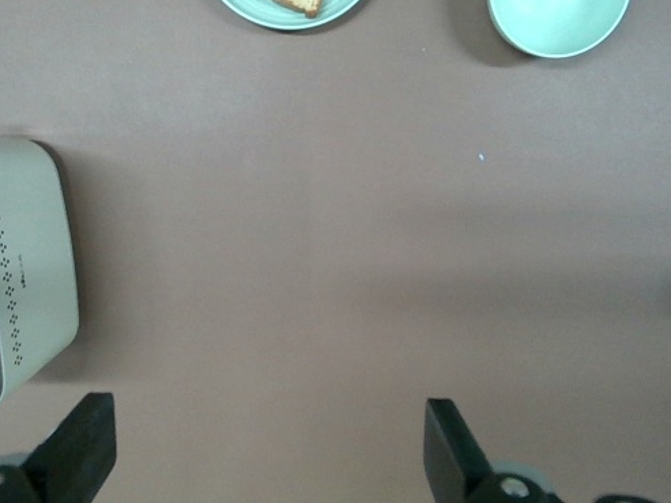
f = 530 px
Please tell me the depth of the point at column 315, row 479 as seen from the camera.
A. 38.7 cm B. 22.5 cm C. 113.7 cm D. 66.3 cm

D

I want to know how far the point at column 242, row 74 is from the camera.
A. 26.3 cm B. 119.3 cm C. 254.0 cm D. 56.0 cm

D

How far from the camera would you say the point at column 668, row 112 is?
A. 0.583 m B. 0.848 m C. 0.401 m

A

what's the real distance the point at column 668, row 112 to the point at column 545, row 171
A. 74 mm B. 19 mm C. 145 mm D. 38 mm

C

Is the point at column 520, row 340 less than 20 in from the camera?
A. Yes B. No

B

